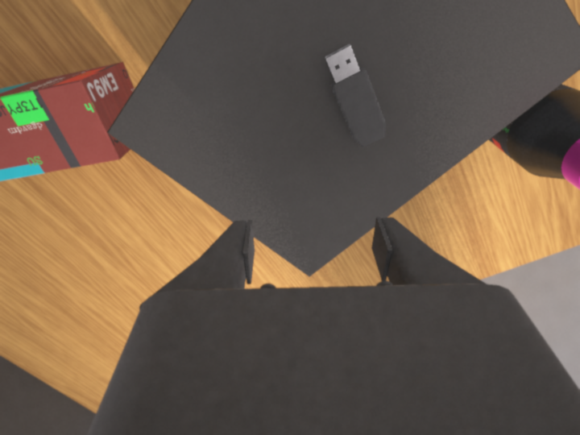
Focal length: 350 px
Checking: how far is the box at x=287, y=124 from my camera right now? Tell me briefly.

17.8 centimeters, roughly.

Depth-wise, the spot at pixel x=573, y=419 or the spot at pixel x=366, y=208: which comes first? Tell me briefly.

The spot at pixel x=573, y=419, by the look of it.

What's the distance from my viewpoint to the spot at pixel x=400, y=97? Tell me briefly.

Depth: 16.9 centimeters.

depth of the spot at pixel x=534, y=222
Tell me briefly.

Depth: 32.0 centimeters.

The spot at pixel x=84, y=324 and the spot at pixel x=415, y=45: which is further from the camera? Answer in a sentence.

The spot at pixel x=84, y=324, it's more distant.

